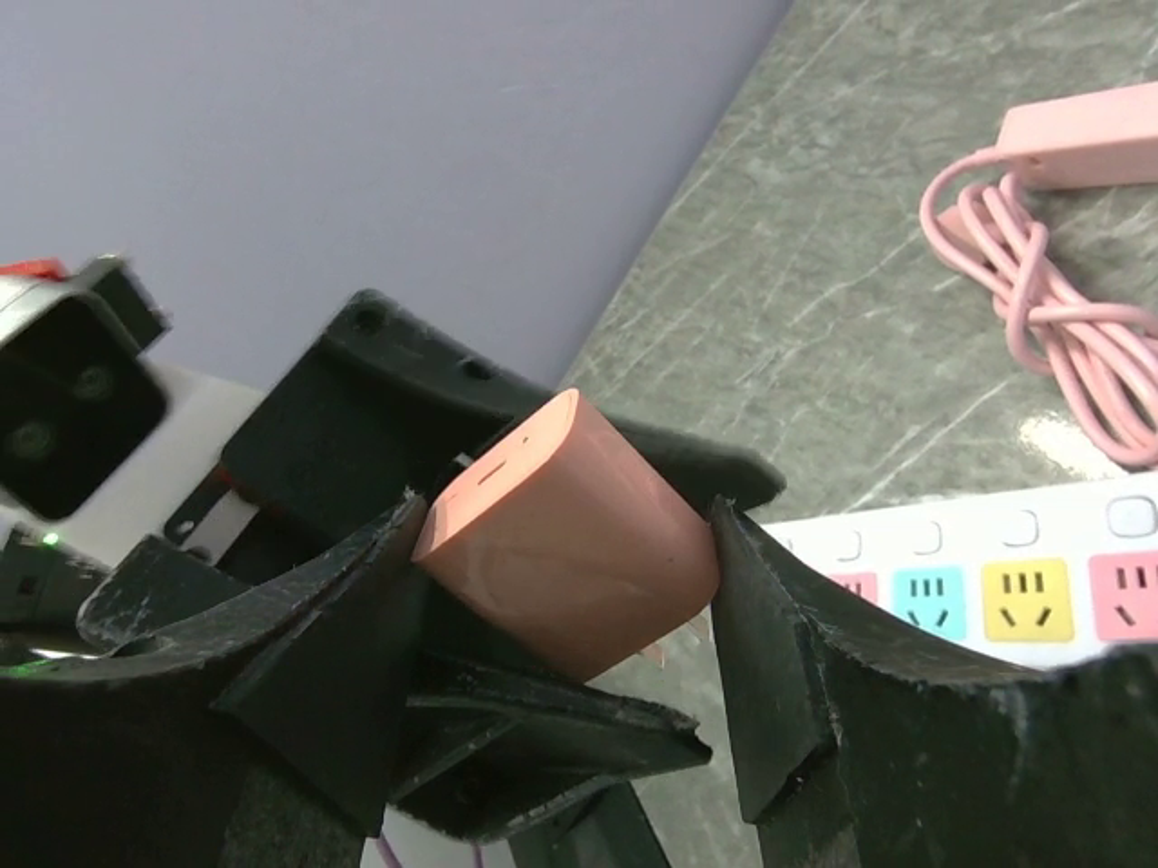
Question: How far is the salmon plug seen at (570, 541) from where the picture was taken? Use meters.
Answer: Looks like 0.123 meters.

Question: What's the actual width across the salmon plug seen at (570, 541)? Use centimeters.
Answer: The salmon plug seen at (570, 541): about 4.8 centimeters.

